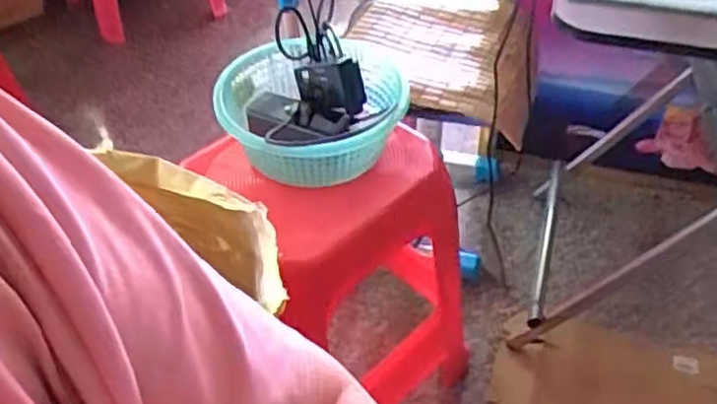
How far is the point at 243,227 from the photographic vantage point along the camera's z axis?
0.68m

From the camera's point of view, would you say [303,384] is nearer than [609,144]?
Yes

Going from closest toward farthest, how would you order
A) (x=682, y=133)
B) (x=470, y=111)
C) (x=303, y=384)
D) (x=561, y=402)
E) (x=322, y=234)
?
(x=303, y=384)
(x=322, y=234)
(x=470, y=111)
(x=561, y=402)
(x=682, y=133)

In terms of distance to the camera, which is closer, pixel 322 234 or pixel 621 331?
pixel 322 234

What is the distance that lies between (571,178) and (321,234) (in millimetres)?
853

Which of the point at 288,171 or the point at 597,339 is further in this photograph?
the point at 597,339

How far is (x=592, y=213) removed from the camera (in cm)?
151.7

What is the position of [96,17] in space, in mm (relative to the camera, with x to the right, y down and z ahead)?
(-857, -603, 2323)

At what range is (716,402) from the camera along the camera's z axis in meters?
1.20

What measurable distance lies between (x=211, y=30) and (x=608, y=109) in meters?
1.27

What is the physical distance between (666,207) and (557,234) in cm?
22.8

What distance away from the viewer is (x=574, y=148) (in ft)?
5.08

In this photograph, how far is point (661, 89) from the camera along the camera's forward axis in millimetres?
1295

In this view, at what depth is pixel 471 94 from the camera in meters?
1.12

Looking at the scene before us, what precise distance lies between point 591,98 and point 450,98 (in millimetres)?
468

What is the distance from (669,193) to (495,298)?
1.506ft

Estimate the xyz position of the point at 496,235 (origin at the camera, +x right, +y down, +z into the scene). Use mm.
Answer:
(270, 66, 1387)

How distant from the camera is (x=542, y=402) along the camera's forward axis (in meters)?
1.29

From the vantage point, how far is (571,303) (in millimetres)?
1157

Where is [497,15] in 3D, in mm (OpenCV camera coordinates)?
(247, -331, 1260)

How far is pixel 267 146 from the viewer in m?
0.82

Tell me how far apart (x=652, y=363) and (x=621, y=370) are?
5.3 cm

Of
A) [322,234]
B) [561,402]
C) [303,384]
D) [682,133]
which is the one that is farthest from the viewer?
[682,133]
